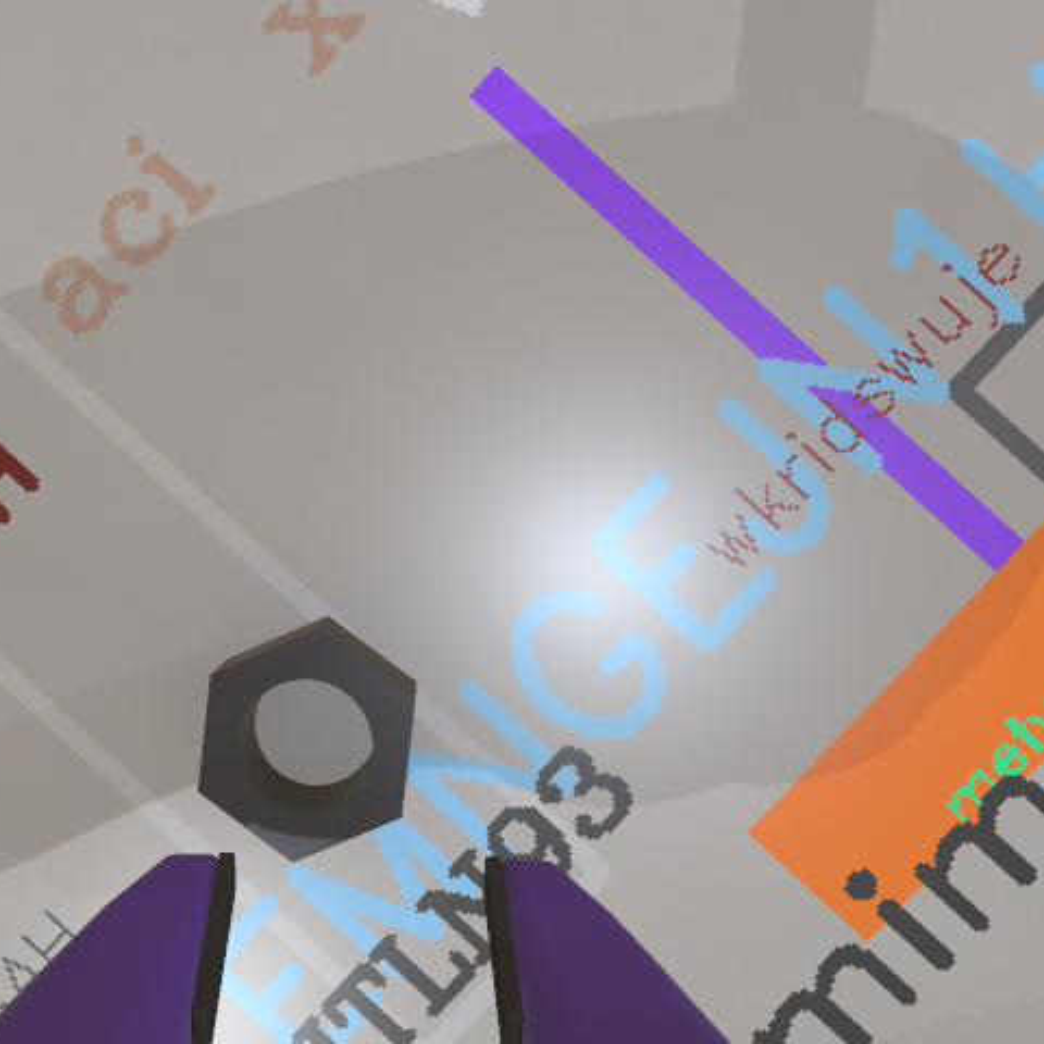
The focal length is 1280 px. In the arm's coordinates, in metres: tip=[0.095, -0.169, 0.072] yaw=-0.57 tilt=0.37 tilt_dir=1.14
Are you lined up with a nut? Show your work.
Nut: pixel (286, 799)
Going straight down, the gripper lands at: (374, 793)
Error right in the picture: about -0.012 m
Error up in the picture: about -0.002 m
Picture right, in the arm's axes = (cos(yaw), sin(yaw)) = (cos(-0.57), sin(-0.57)) = (0.842, -0.540)
Picture up, in the arm's axes = (-sin(yaw), cos(yaw)) = (0.540, 0.842)
Move = error right * picture right + error up * picture up = -0.012 * (0.842, -0.540) + (-0.002) * (0.540, 0.842) = (-0.011, 0.005) m
New position = tip + move = (0.095, -0.169) + (-0.011, 0.005) = (0.084, -0.164) m
Distance to move = sqrt((-0.011)^2 + 0.005^2) = 0.012 m
Lined up (within 0.02 m)? 0.012 < 0.02, so yes
